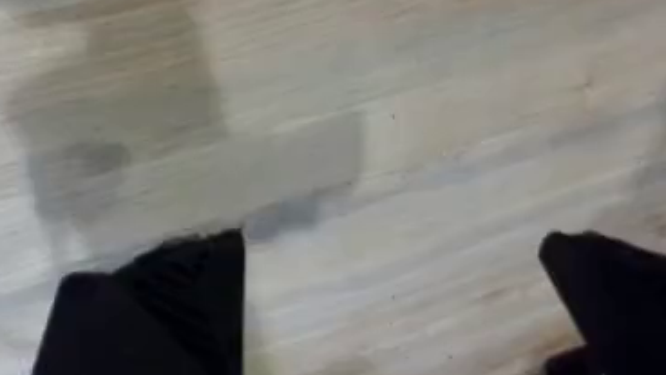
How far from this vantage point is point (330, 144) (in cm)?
41.0

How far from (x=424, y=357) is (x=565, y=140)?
0.18 m

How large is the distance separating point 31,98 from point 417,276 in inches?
10.66

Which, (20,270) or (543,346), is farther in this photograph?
(543,346)

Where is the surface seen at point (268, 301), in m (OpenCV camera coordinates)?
(-0.041, 0.073, 0.417)

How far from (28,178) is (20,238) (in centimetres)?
3.4

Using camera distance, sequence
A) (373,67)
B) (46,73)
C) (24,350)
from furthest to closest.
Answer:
(373,67), (24,350), (46,73)

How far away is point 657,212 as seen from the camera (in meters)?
0.53

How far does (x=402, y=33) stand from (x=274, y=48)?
83 mm

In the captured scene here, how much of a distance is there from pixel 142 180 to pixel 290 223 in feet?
0.32

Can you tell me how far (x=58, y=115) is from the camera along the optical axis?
0.34 m

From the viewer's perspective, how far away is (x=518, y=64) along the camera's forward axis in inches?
17.76

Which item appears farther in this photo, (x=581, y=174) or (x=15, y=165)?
(x=581, y=174)

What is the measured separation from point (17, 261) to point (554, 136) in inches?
14.08

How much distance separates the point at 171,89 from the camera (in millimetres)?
364

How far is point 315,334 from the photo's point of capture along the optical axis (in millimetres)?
436

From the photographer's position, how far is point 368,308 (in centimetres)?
44.8

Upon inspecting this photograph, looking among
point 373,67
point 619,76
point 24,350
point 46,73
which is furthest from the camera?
point 619,76

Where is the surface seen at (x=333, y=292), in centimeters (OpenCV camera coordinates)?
(0.0, 6.9, 43.4)

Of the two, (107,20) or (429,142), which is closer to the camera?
(107,20)

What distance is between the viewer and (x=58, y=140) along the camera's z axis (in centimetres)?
34.5

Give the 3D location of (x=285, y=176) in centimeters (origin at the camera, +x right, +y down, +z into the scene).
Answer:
(-3.0, -0.7, 40.3)

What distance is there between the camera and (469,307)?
1.574ft
